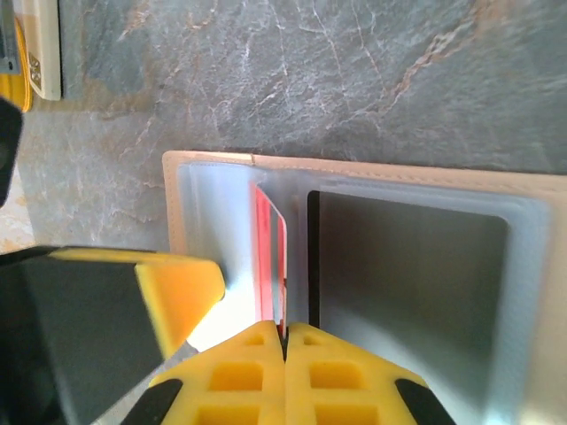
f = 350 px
Tell me the distance from the viewpoint to the dark card @ 407,283.
Answer:
Roughly 9.5 centimeters from the viewpoint.
Distance from camera: which is greater, the red credit card @ 271,257 or the spot at pixel 17,25?
Answer:
The spot at pixel 17,25, I'd say.
Work out how far the spot at pixel 68,280 is from the camera's viewpoint.
Answer:
Its depth is about 11.0 centimeters.
Which is nearest the camera out of the spot at pixel 124,204 and the spot at pixel 76,243?
Answer:
The spot at pixel 124,204 is closer to the camera.
distance camera the spot at pixel 480,247
Answer:
8.0 centimeters or so.
depth from camera for the spot at pixel 205,163
Answer:
The depth is 15.3 centimeters.
How far into the scene is the spot at pixel 105,335, counting from the camera?
Answer:
Its depth is about 11.4 centimeters.
